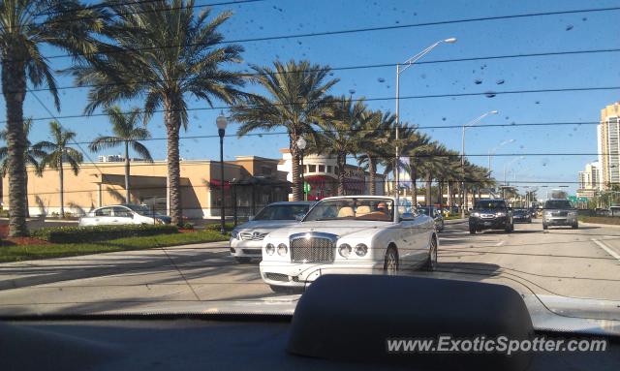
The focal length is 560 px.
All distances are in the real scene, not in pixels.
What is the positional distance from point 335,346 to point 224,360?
539 mm

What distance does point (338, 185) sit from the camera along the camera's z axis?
872 inches

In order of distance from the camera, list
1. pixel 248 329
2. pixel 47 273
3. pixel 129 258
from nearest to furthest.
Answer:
pixel 248 329
pixel 47 273
pixel 129 258

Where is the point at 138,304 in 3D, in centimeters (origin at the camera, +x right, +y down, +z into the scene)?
(-191, 132, 617)

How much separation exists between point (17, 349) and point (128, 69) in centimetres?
1793

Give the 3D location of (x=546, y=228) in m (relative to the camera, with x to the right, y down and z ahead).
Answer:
(7.07, 1.27, 16.59)

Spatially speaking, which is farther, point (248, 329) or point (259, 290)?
point (259, 290)

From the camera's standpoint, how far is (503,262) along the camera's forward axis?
9.01 metres

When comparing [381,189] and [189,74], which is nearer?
[189,74]

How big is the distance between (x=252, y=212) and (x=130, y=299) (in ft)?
24.8

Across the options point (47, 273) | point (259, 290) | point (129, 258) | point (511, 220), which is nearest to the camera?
point (259, 290)

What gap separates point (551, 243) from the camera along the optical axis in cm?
1300

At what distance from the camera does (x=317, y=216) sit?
9289mm

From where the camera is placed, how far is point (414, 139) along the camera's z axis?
28.8 meters

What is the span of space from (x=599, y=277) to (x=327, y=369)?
7.21 metres

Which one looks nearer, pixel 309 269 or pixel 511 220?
pixel 309 269

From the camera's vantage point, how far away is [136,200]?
38.6 m

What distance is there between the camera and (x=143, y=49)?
1906 cm

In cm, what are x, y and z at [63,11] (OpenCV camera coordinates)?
(-736, -521, 1659)

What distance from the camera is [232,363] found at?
8.22ft

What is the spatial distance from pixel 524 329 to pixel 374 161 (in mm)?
31838

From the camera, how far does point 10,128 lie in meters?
17.2

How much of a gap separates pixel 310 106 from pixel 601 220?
47.9 ft
